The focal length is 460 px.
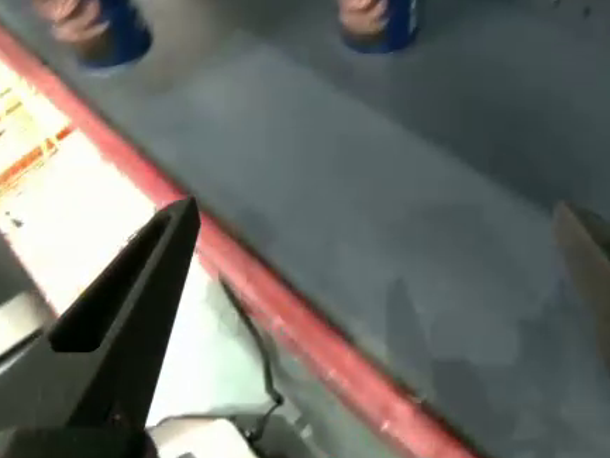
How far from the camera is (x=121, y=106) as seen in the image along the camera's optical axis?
1.340 ft

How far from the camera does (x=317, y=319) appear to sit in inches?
11.59

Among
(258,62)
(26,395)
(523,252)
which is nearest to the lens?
(26,395)

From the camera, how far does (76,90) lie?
42.9 centimetres

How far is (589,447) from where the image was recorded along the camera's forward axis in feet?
0.750

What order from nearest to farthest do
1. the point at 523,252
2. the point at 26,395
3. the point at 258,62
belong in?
1. the point at 26,395
2. the point at 523,252
3. the point at 258,62

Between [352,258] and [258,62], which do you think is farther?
[258,62]

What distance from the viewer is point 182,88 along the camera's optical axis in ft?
1.320

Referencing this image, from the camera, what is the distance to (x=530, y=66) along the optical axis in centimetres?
33.4

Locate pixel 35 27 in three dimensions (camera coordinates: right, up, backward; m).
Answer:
(-0.267, 0.202, -0.482)

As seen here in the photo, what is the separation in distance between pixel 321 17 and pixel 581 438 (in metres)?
0.368

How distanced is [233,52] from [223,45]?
1.4cm

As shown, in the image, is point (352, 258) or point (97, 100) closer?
point (352, 258)

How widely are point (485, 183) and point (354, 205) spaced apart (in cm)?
9.1

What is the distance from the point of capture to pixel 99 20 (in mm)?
329

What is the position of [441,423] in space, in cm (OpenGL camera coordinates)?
(7.7, -10.9, -25.2)

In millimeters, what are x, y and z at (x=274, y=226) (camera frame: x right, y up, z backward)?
(-21, 2, -326)

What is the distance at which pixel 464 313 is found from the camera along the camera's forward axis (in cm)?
27.2

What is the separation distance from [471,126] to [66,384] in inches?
12.33

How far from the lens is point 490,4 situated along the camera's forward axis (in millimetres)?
365

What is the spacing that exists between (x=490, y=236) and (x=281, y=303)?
14.3 centimetres

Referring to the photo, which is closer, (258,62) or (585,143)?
(585,143)

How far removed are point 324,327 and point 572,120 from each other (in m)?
0.226
